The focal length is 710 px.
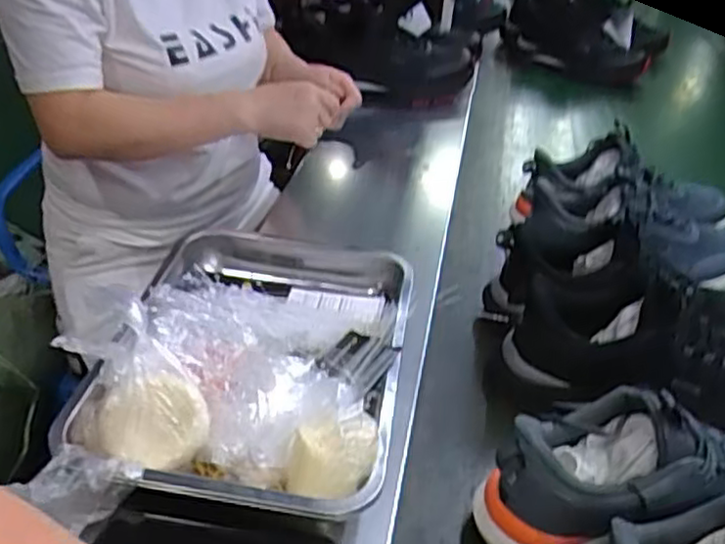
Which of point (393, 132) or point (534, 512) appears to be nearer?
point (534, 512)

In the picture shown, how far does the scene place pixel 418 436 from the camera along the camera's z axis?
2.113ft

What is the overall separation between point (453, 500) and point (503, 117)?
77.7cm

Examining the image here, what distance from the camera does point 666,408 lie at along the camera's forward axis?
52.3 cm

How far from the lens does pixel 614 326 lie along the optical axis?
2.167 ft

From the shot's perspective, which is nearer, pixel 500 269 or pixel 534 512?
pixel 534 512

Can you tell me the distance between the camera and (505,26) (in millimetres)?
1406

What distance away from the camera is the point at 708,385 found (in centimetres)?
64.0

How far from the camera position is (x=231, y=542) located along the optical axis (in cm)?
51.3

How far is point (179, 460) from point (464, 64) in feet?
2.887

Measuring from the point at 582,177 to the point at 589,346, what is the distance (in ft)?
1.110

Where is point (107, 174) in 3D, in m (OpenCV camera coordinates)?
(-0.351, -0.134, 0.970)

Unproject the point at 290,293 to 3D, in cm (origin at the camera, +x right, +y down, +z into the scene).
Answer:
(-7.8, 2.3, 75.6)

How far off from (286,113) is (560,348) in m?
0.381

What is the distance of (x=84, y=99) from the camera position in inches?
30.35

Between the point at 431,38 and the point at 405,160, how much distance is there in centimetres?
24.5

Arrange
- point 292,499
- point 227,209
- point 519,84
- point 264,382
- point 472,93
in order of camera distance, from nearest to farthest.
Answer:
point 292,499 → point 264,382 → point 227,209 → point 472,93 → point 519,84

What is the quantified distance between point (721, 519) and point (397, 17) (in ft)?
2.943

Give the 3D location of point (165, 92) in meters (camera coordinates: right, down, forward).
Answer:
(-0.235, -0.215, 0.845)

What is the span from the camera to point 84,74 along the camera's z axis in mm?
745

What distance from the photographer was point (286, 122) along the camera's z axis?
791mm

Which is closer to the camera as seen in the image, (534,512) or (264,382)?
(534,512)

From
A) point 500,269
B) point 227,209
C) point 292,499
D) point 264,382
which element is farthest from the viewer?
point 227,209
